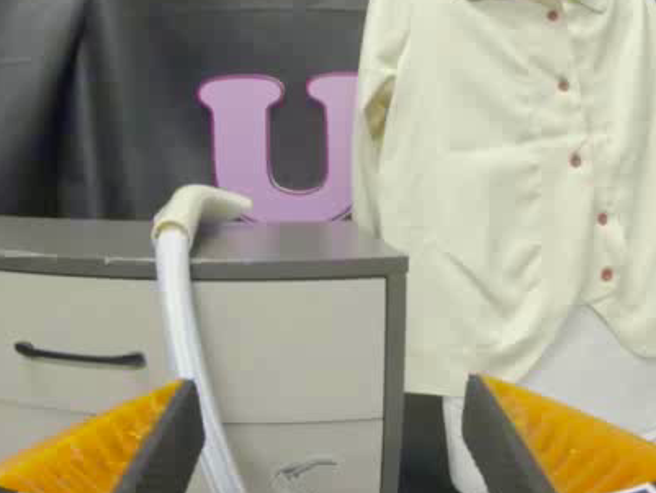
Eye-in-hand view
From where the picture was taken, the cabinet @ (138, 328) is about 39.9 cm away.
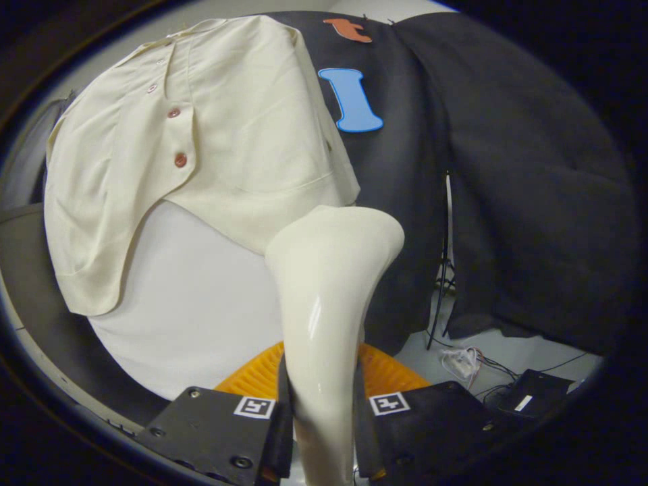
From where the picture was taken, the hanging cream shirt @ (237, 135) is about 18.8 cm away.
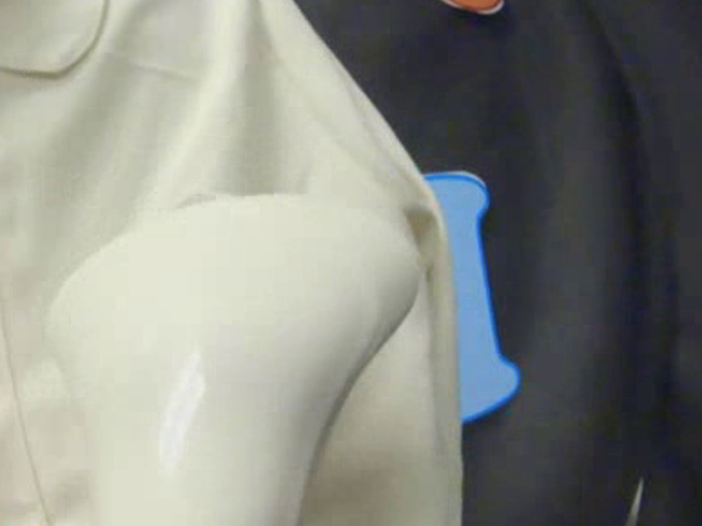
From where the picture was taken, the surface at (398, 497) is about 20.7 cm away.
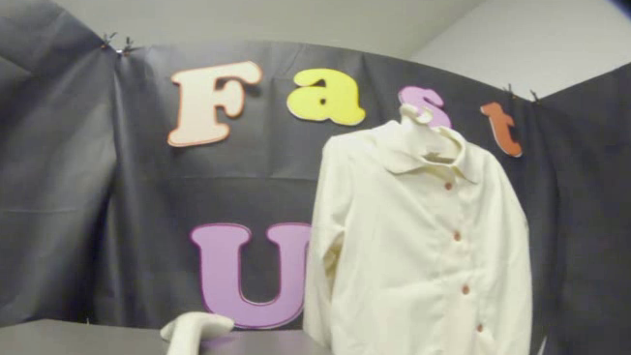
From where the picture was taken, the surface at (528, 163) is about 110.7 cm away.
